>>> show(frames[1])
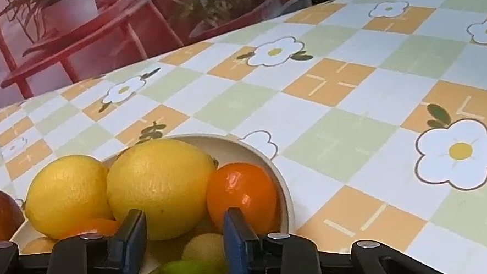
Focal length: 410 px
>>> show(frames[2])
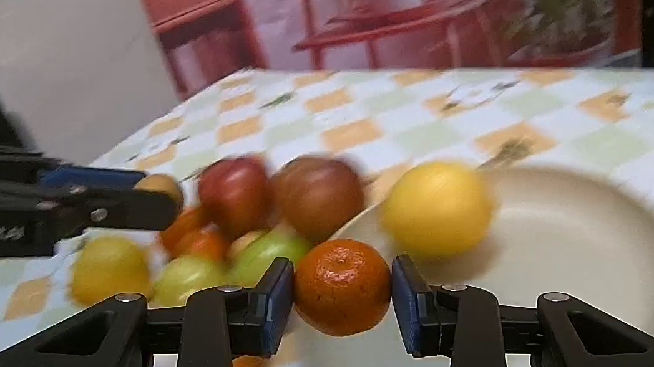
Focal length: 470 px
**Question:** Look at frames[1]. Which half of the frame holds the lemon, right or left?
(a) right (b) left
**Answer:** (b) left

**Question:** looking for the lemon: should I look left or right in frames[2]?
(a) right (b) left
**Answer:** (a) right

